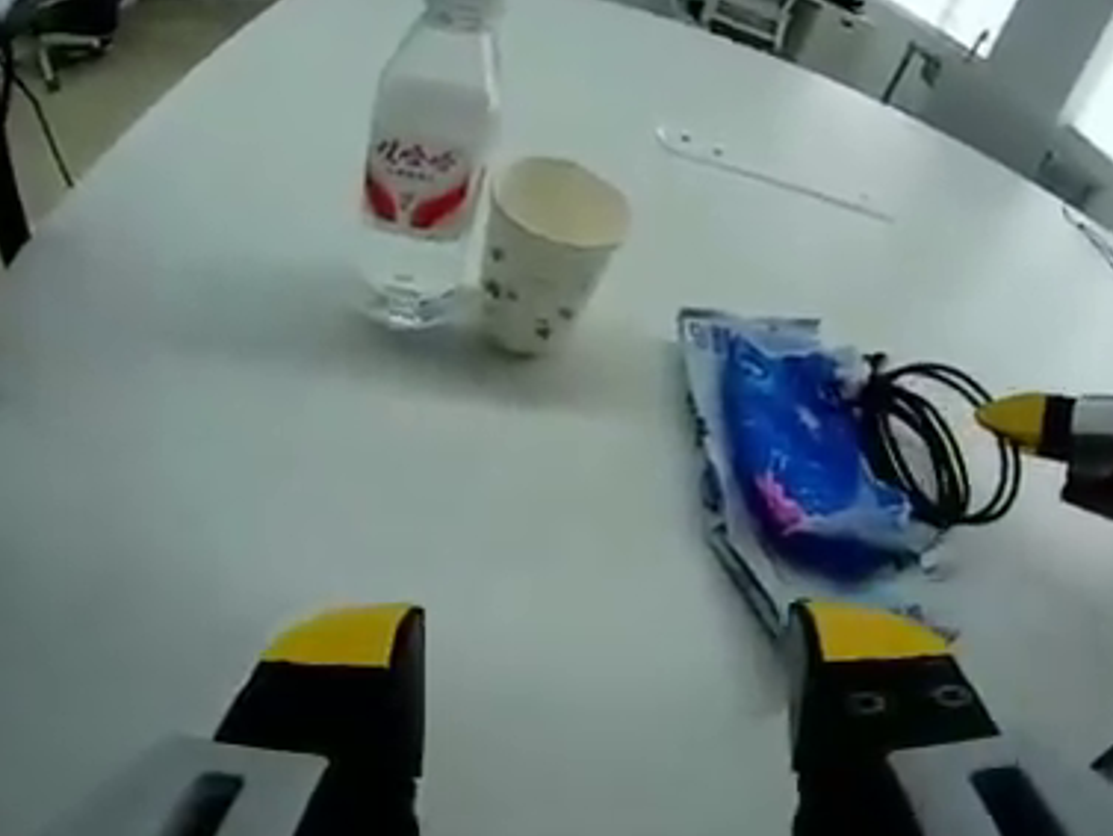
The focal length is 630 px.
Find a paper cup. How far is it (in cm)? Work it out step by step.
Position in the image: (562, 217)
Opposite edges: (542, 351), (565, 161)
Size in pixels = sqrt((565 - 542)^2 + (351 - 161)^2) = 191 px
Physical size: about 9.6 cm
Depth = focal length * physical size / size in pixels = 630 * 9.6 / 191 = 31.7 cm
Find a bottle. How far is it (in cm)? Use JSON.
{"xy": [435, 98], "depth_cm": 22.2}
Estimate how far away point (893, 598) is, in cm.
26.6
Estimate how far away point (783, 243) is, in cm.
50.2
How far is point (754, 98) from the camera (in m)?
0.801
